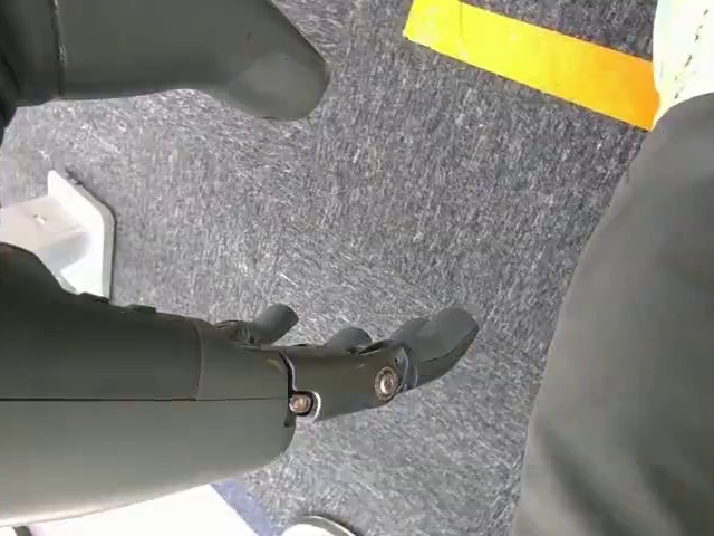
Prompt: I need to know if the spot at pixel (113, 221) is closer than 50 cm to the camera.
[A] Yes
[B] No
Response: [B] No

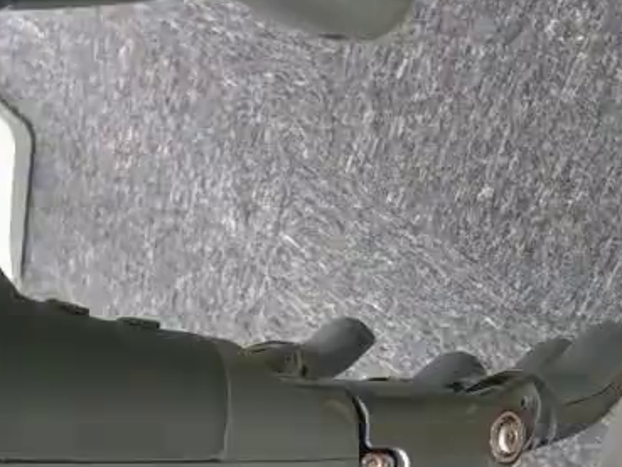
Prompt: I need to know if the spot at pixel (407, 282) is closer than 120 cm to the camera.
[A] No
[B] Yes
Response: [B] Yes

